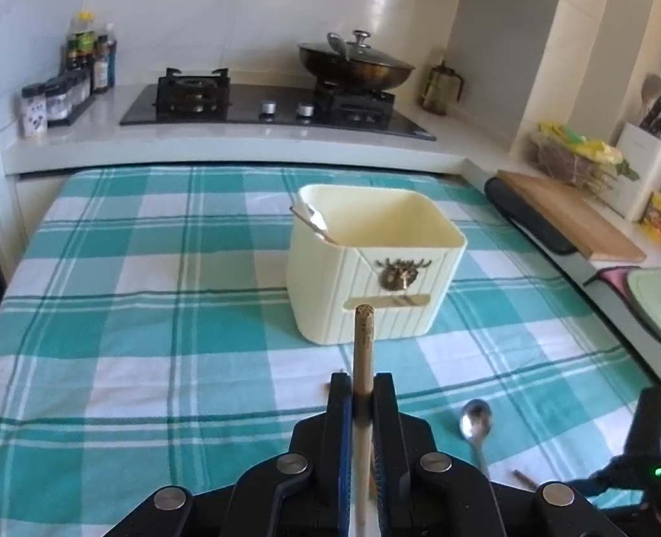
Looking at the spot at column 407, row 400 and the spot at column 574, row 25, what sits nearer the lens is the spot at column 407, row 400.
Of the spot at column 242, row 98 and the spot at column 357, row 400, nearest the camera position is the spot at column 357, row 400.
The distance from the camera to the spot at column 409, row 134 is 92.2cm.
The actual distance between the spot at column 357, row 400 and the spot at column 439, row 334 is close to 36.6cm.
